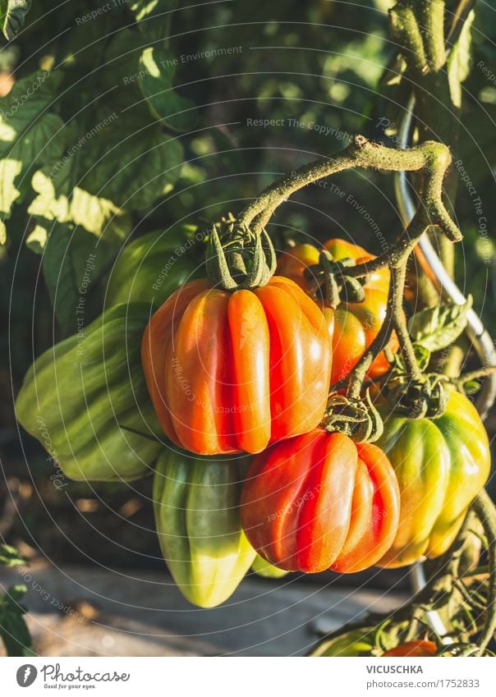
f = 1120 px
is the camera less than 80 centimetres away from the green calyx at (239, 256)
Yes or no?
yes
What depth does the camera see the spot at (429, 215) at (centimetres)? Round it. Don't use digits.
forty-eight centimetres
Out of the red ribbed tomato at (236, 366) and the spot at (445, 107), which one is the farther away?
the spot at (445, 107)
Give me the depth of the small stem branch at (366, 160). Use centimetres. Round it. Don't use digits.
forty-seven centimetres
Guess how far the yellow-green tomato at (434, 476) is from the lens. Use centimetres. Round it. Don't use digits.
fifty centimetres
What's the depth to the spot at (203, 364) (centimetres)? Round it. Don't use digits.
forty-six centimetres
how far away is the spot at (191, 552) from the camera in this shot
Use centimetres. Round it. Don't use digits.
fifty-two centimetres
